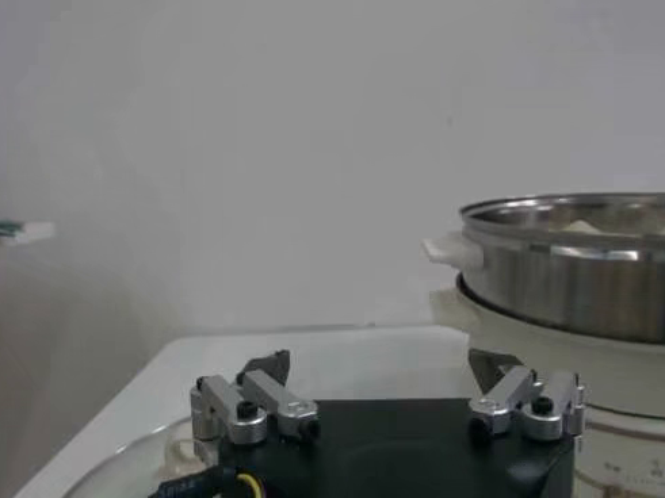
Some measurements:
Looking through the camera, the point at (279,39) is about 63.5 centimetres away.
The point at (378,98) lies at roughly 64.7 centimetres from the camera.
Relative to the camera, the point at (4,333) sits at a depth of 74.5 centimetres.
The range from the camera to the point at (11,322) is 74.0 centimetres.
